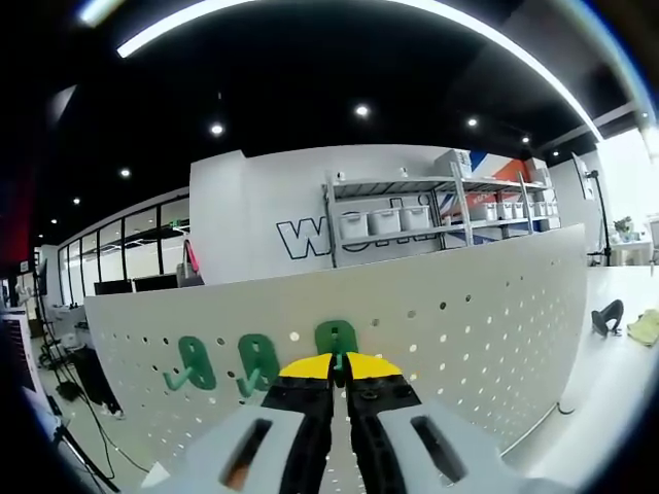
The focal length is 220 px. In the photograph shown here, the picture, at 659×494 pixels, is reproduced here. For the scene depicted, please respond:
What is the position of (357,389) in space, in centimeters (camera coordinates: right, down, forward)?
(0.8, 5.0, 6.8)

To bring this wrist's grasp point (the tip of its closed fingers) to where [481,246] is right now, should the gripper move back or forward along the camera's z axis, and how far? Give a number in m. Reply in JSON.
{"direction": "forward", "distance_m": 0.019}

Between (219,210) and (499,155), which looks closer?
(219,210)

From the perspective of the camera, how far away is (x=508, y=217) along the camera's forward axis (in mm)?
2297

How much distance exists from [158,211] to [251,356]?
4.04 metres

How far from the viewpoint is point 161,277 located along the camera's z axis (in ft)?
8.42

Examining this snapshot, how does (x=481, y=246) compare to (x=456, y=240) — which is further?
(x=456, y=240)

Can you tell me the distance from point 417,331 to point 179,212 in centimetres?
378.2

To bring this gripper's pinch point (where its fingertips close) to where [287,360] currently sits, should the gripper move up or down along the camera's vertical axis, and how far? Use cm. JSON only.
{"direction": "down", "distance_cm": 2.0}

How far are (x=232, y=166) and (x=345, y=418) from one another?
2.78 metres

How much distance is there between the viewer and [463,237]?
274.2 centimetres

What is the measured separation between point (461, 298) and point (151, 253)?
4.10 m

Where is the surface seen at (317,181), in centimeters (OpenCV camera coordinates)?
(-21.6, -87.1, 258.7)

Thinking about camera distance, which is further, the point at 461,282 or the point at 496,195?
the point at 496,195

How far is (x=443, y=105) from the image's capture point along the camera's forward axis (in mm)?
2211

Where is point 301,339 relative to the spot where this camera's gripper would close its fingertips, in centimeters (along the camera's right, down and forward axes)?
(-1.9, 0.4, 0.4)

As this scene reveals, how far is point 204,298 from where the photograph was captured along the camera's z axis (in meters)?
0.12

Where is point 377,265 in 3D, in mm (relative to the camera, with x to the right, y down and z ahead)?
(26, 8, 134)

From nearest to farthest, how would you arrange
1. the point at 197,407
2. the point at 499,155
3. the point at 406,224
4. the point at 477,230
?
the point at 197,407
the point at 406,224
the point at 477,230
the point at 499,155

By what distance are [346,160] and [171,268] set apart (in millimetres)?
3109

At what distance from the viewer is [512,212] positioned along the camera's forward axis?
91.31 inches

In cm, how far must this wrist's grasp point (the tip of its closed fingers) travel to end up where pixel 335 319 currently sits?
1.1

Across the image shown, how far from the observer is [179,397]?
0.12m

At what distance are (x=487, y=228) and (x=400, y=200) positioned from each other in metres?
1.62

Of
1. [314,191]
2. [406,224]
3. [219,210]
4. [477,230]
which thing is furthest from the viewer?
[477,230]

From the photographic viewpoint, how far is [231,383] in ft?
0.40

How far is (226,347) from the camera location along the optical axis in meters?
0.12
